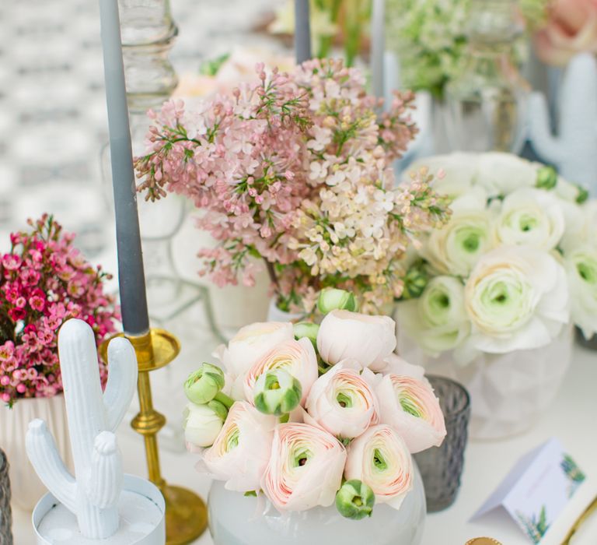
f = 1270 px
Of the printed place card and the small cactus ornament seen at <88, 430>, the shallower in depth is the small cactus ornament.
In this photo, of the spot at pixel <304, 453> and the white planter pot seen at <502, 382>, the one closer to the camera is the spot at pixel <304, 453>.
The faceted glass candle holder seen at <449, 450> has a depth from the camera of 88.8 cm.
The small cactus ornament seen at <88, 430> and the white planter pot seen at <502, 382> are 35.6 cm apart.
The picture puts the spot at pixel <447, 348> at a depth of 94.4 cm.
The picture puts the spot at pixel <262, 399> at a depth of 72.1 cm.
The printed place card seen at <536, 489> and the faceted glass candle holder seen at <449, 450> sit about 7.6 cm from each other.
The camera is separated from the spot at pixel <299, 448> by 72.7 cm.
